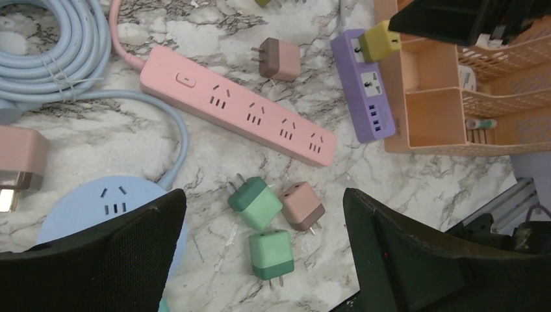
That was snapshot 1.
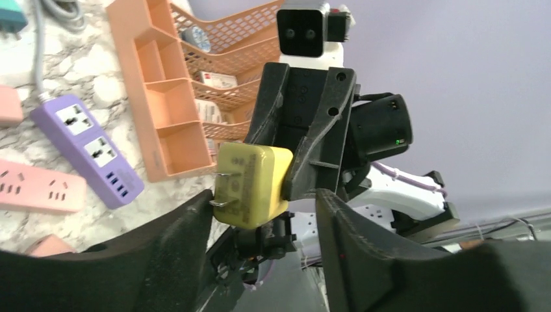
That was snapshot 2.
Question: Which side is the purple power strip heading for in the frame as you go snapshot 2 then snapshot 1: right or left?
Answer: right

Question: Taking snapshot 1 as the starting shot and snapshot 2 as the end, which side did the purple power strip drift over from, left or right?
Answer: right

